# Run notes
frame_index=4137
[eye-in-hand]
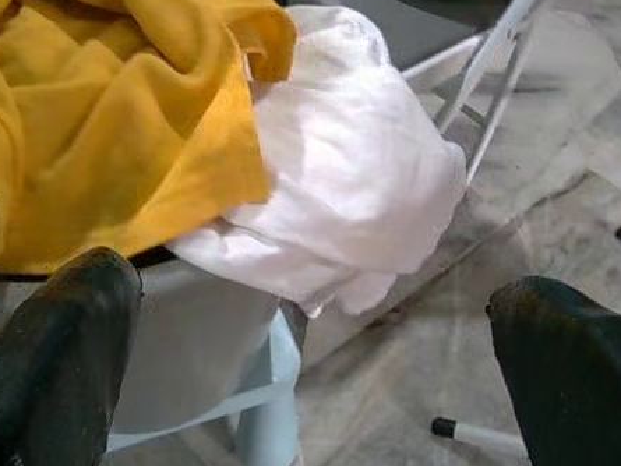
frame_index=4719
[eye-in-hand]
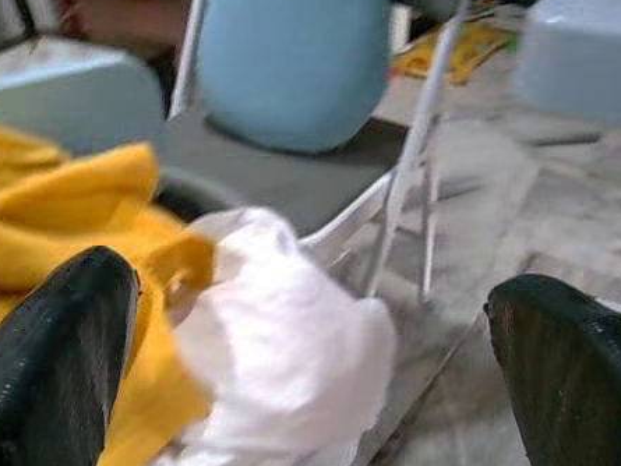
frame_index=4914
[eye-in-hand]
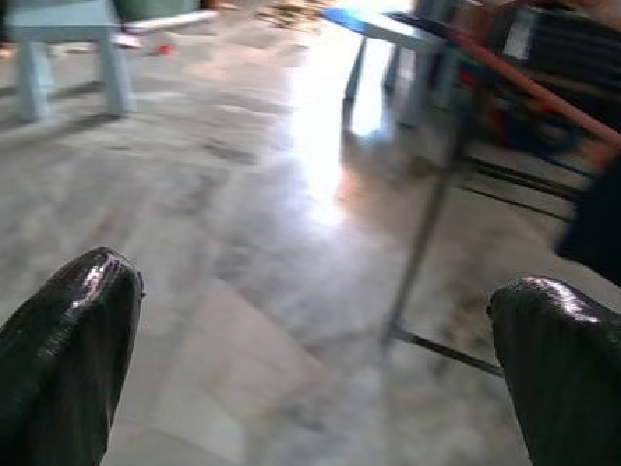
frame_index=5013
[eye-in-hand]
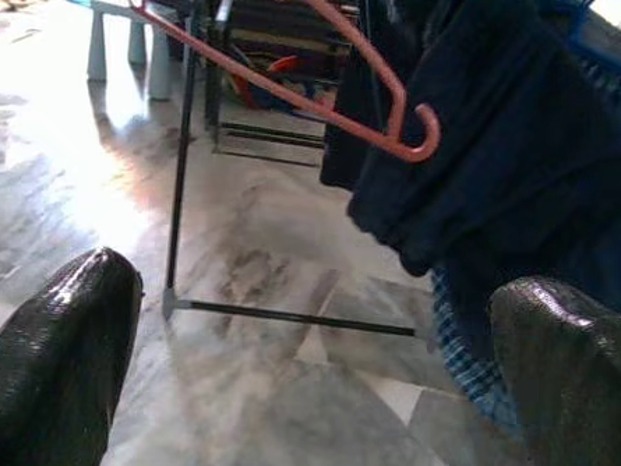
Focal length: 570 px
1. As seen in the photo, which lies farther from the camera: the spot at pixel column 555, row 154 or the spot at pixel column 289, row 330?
spot at pixel column 289, row 330
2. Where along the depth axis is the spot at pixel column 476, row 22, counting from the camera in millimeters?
456
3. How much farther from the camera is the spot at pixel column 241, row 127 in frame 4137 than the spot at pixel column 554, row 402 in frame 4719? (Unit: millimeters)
145
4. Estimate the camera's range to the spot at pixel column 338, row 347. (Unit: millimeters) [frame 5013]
1117
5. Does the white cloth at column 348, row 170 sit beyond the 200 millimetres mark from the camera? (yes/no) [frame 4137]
Yes.
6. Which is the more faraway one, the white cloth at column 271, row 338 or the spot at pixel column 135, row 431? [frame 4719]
white cloth at column 271, row 338
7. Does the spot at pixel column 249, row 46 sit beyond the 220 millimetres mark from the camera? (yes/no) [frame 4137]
Yes.
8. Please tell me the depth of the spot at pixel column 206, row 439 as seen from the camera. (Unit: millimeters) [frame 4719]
249
